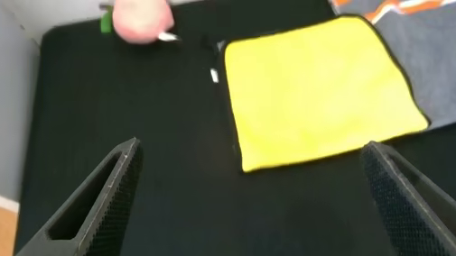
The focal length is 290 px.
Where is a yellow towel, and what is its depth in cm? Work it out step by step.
Pixel: (322, 100)
Opposite edges: (232, 110), (399, 71)
Size in pixels = √((399 - 232)² + (110 - 71)²) = 171 px
True size ≈ 28.7 cm
Depth = focal length · true size / size in pixels = 290 · 28.7 / 171 = 48.7 cm
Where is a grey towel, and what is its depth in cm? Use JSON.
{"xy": [452, 40], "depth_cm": 51.5}
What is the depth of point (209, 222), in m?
0.426
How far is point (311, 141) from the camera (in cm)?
45.8
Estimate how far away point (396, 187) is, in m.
0.094
